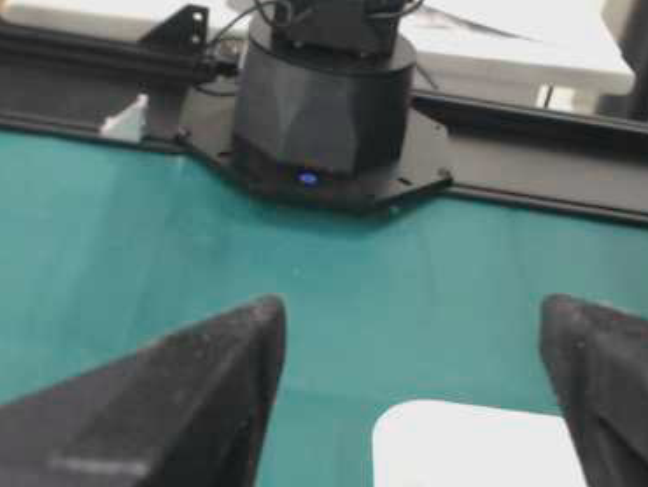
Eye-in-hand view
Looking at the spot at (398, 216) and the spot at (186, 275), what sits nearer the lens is the spot at (186, 275).
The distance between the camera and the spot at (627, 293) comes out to 783 millimetres.
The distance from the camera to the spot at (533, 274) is 785 millimetres.
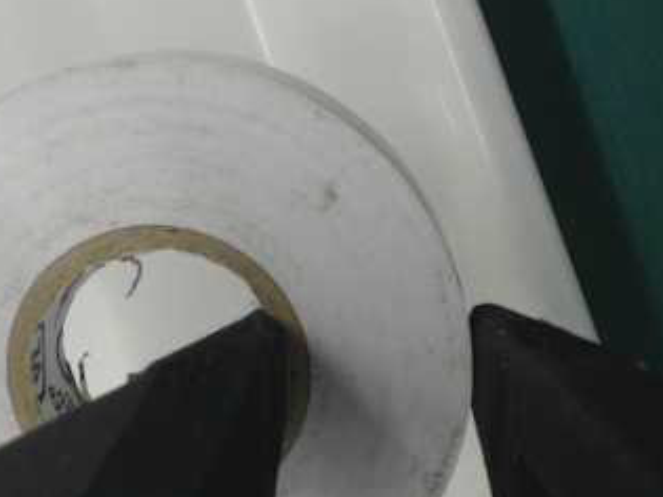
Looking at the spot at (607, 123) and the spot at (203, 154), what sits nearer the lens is the spot at (203, 154).
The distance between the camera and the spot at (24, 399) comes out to 163 millimetres.
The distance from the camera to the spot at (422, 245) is 160 millimetres.
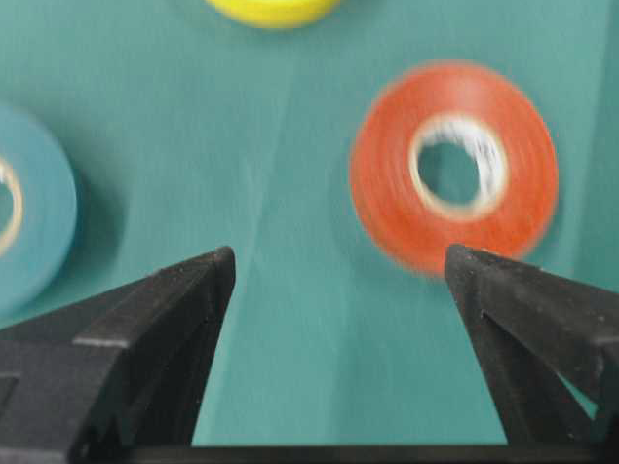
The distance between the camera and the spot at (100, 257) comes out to 229 millimetres.
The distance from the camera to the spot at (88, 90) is 238 millimetres.
